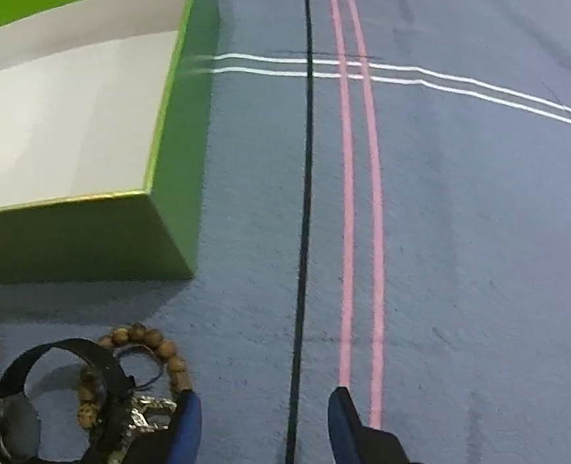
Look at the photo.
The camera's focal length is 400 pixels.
Q: distance between pixel (535, 381) and pixel (565, 345), in mm? Leave out the unit. Answer: 29
Q: distance between pixel (528, 27) and pixel (205, 274), in mm? Leave out the unit. Answer: 359
Q: distance between pixel (113, 290) and pixel (233, 316), in mm? Leave out the unit. Answer: 60
How far does pixel (565, 345) lie from the point of view of this shot, in mm? Leave out the unit. Answer: 169
Range to pixel (233, 316), in mm? Leave out the unit. Answer: 174
What depth does the camera see pixel (113, 290) at, in mm? Leave out the unit. Answer: 179
What's the depth to pixel (205, 274), in mm? Leave out the unit. Answer: 183
Report the depth value at pixel (535, 381). Report lengths in mm. Leave out the unit. Answer: 161
